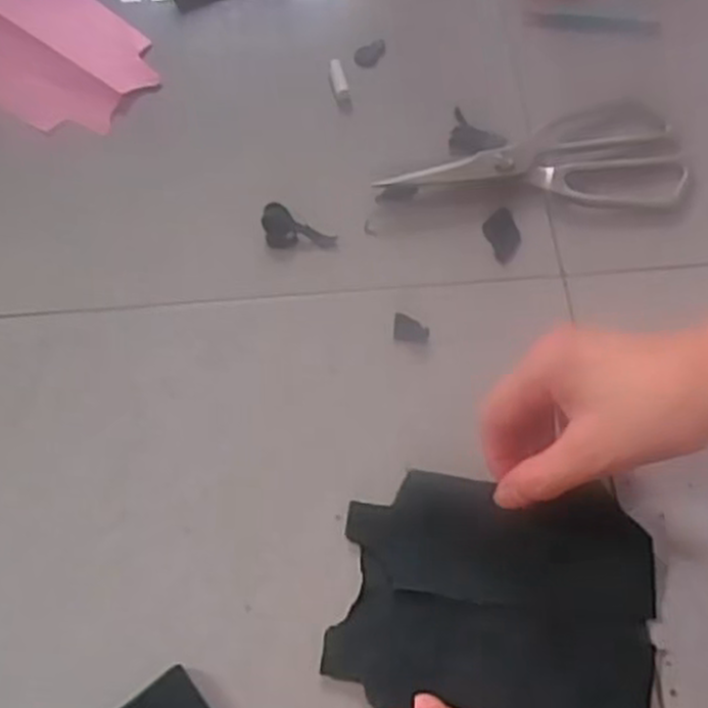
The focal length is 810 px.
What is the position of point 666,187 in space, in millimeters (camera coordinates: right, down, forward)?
(193, -103, 505)

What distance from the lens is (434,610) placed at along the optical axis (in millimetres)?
393

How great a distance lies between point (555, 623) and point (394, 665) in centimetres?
8.0

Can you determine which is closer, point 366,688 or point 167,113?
point 366,688

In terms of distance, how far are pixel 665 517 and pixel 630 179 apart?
211mm

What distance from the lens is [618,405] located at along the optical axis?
13.68 inches

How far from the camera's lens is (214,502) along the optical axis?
0.42m

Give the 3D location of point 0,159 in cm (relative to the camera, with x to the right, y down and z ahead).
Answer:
(-22.5, -12.3, 50.8)

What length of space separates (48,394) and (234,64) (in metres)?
0.25

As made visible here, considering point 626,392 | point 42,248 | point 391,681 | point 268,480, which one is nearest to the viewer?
point 626,392

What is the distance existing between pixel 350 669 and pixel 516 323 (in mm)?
206

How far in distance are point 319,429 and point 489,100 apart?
0.834 ft

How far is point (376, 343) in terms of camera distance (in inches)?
18.02

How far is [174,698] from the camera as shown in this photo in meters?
0.37

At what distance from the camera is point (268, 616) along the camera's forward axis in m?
0.40

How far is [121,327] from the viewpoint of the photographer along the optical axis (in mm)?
462

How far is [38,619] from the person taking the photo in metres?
0.40

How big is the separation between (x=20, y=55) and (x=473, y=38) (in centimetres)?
31.0

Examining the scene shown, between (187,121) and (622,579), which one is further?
(187,121)

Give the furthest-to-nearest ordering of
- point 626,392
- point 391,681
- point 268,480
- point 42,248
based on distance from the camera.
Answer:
point 42,248
point 268,480
point 391,681
point 626,392

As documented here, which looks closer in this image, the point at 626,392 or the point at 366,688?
the point at 626,392

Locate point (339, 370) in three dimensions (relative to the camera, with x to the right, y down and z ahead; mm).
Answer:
(-8, 9, 454)

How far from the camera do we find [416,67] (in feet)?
1.81
